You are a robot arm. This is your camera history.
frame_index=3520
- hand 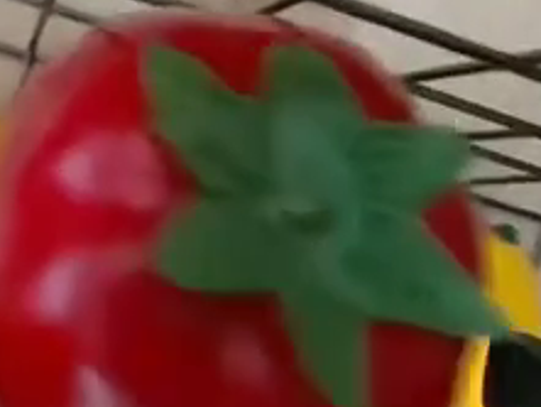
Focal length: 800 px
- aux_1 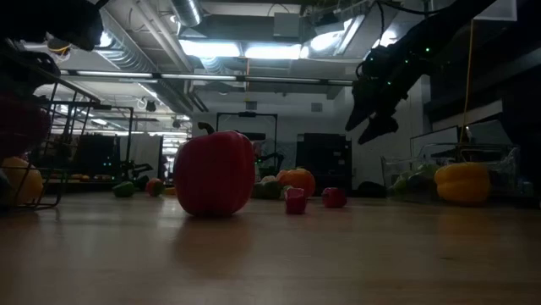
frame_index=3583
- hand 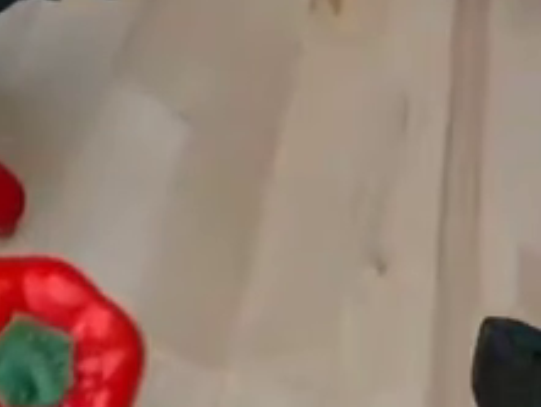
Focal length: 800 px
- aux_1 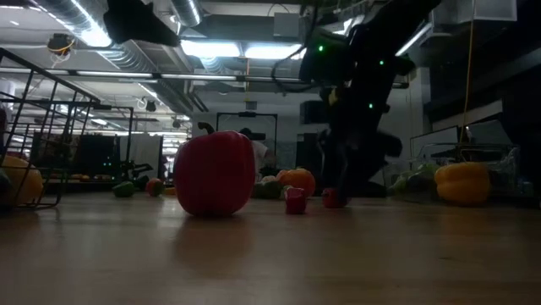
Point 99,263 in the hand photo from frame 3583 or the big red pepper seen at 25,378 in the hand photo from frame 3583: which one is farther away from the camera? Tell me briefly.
Point 99,263 in the hand photo from frame 3583 is further.
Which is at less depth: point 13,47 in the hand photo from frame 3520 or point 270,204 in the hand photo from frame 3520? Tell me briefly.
Point 270,204 in the hand photo from frame 3520 is closer to the camera.
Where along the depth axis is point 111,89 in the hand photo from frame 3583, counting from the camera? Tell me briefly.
I'd say 0.391 meters.
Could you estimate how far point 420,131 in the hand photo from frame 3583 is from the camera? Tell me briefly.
It's roughly 0.469 meters from the lens.
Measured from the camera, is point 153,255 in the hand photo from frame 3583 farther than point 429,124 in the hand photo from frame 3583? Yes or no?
No
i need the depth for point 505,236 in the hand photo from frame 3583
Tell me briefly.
0.453 meters or so.
